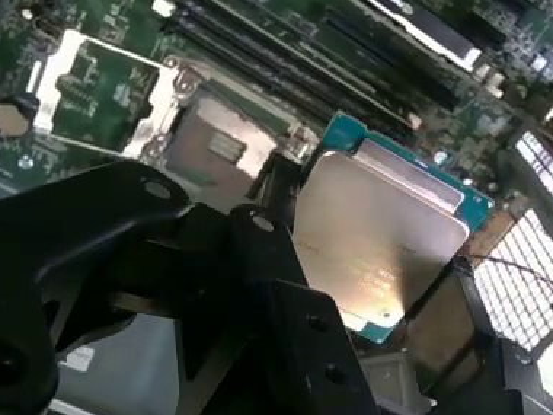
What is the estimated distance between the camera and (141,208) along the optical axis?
0.332 feet

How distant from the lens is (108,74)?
1.139ft

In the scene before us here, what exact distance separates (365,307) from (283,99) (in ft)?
0.699

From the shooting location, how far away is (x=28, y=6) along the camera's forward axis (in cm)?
32.8

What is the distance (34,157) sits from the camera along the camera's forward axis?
14.76 inches

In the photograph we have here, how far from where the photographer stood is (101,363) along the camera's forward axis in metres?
0.304

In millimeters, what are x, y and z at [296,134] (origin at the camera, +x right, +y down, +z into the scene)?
(13, -43, 351)

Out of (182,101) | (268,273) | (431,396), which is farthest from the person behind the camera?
(182,101)

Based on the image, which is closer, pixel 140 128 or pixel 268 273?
pixel 268 273

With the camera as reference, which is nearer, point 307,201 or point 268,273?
point 268,273

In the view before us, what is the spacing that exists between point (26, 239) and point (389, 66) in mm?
277

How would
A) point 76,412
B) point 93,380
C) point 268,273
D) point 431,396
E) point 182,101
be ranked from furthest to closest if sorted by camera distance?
point 182,101 → point 93,380 → point 76,412 → point 431,396 → point 268,273

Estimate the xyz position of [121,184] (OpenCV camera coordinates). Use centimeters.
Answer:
(-2.7, -0.4, 10.5)

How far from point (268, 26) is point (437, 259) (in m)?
0.219

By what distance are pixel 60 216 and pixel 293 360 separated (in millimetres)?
42

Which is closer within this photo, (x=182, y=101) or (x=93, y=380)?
(x=93, y=380)

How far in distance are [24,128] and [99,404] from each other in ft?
0.567

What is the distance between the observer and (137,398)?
0.968 ft

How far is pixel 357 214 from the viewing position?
136mm

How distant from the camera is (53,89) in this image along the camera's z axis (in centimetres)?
31.8

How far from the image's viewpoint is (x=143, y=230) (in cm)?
10.0

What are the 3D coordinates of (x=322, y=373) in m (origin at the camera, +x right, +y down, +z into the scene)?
(0.006, 0.022, 0.076)

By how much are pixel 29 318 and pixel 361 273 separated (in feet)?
0.290
